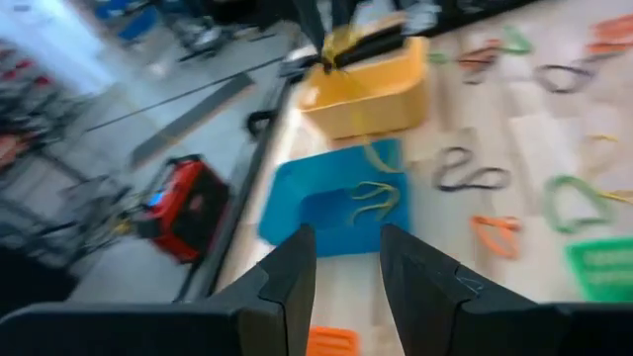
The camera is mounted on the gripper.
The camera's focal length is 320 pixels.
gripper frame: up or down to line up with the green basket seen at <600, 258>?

down

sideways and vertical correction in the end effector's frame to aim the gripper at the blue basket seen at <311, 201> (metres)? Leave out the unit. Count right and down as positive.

(-0.024, 0.137)

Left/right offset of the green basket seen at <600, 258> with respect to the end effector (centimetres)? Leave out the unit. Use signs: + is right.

20.4

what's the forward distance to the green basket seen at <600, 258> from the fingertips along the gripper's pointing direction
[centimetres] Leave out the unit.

11.1

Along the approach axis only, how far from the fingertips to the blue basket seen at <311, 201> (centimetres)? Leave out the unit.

34.6

